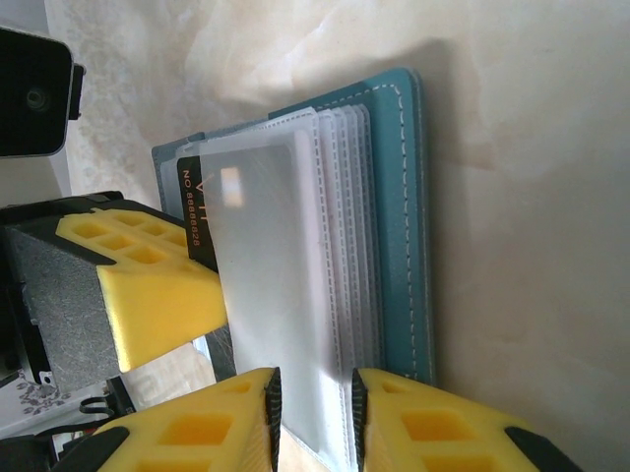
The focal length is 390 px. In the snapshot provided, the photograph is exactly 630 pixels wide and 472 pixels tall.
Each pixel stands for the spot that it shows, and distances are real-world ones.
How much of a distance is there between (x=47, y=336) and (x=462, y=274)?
0.13 metres

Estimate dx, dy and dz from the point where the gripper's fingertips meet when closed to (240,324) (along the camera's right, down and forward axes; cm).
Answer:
(-2.4, -0.9, 2.7)

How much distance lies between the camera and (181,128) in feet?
0.59

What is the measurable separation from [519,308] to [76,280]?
0.12 metres

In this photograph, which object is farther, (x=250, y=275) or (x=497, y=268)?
(x=250, y=275)

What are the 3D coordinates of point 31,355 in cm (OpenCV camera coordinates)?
(-10.0, 4.1, 13.5)

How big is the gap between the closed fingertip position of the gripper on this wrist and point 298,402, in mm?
15

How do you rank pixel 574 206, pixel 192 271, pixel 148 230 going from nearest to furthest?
pixel 574 206 < pixel 192 271 < pixel 148 230

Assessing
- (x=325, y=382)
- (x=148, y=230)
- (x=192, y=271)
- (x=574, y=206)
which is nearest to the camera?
(x=574, y=206)

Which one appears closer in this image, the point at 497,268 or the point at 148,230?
the point at 497,268

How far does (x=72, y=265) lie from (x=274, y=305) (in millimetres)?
63

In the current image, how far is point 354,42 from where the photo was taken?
0.303 feet

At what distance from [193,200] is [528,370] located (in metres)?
0.10

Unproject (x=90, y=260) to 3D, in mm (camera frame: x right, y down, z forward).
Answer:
(-66, 6, 113)

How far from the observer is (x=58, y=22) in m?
0.35

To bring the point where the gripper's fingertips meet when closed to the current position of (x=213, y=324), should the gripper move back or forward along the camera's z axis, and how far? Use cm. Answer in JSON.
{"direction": "forward", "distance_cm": 3.3}

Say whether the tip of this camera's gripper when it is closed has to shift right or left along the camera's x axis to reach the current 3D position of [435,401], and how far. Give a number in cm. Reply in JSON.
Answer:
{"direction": "right", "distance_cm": 2.2}

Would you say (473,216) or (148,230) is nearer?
(473,216)

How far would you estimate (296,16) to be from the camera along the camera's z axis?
10.6cm

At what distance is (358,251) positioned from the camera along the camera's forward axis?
8.4 centimetres

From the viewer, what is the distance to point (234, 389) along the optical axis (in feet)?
0.26

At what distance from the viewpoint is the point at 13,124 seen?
0.434 feet

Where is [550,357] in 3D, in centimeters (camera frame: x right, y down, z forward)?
(4.4, 2.2, 7.1)

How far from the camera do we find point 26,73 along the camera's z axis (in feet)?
0.43

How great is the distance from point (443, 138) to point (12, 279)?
14.0 cm

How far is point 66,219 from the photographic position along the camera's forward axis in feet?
0.43
